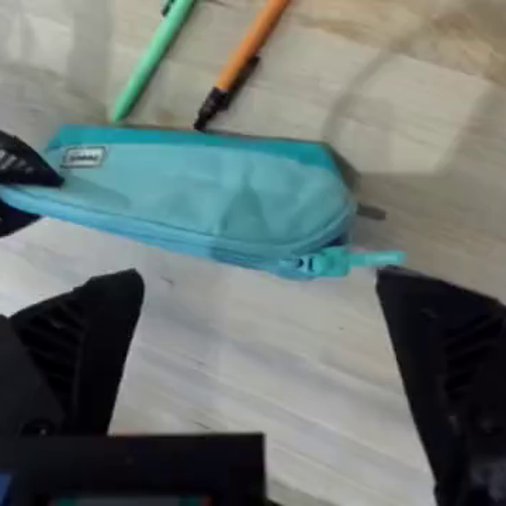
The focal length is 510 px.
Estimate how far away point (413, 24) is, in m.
0.306
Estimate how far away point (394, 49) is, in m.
0.313
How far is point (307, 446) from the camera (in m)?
0.428
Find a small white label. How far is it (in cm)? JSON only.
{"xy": [83, 156], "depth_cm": 34.7}
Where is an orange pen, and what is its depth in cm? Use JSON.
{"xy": [242, 63], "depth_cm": 33.7}
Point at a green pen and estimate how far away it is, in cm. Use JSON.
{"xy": [160, 40], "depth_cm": 34.8}
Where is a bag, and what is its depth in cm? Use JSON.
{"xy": [239, 201], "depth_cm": 29.8}
